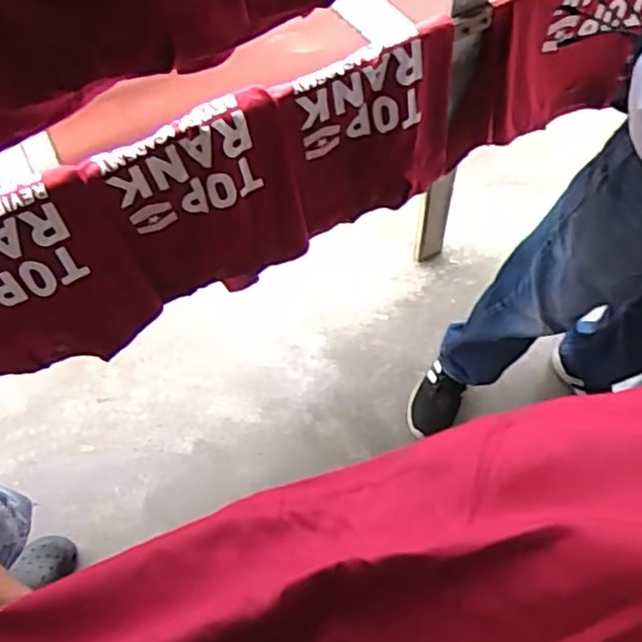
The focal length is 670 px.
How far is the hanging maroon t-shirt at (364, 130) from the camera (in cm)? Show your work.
Opposite edges: (276, 99), (451, 40)
Actual span ≈ 32.7 cm
Span in pixels = √((451 - 276)² + (99 - 40)²) = 185 px
Distance from the camera = focal length · actual span / span in pixels = 670 · 32.7 / 185 = 118.4 cm
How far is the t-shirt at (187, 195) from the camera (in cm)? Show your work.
Opposite edges: (110, 197), (283, 115)
Actual span ≈ 32.0 cm
Span in pixels = √((283 - 110)² + (197 - 115)²) = 191 px
Distance from the camera = focal length · actual span / span in pixels = 670 · 32.0 / 191 = 112.3 cm
